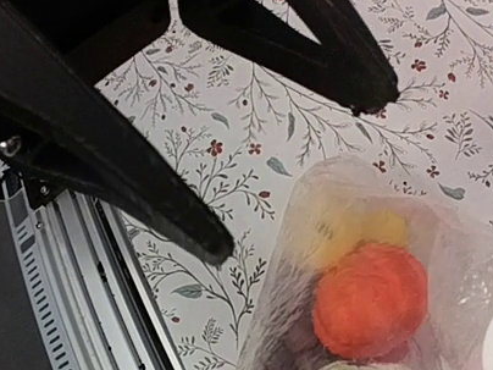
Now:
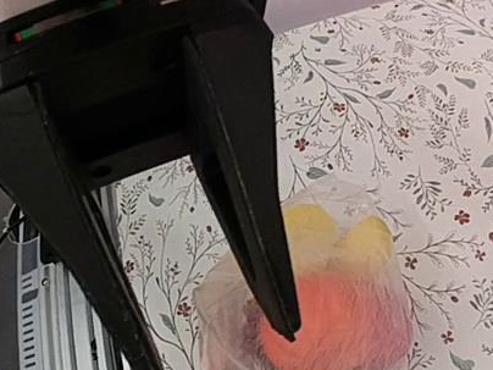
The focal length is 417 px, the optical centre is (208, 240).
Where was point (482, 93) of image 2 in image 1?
out of view
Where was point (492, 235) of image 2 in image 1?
[451, 75]
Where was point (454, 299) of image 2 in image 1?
[430, 137]
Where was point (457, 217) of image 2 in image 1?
[413, 66]
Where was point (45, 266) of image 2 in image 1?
[36, 211]
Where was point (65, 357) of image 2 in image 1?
[75, 287]
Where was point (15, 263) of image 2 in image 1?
[6, 218]
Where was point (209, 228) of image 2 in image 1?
[183, 129]
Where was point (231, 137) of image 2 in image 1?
moved
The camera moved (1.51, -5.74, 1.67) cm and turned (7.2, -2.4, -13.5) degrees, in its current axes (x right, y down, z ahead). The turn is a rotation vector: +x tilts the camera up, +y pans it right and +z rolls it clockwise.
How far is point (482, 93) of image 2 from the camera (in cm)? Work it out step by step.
Same point in image 1: out of view, so can't triangulate
Depth by eye ≈ 43.4 cm
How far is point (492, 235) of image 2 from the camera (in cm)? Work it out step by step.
Same point in image 1: (451, 75)
Lens distortion: too large to triangulate
Depth by eye ≈ 36.1 cm
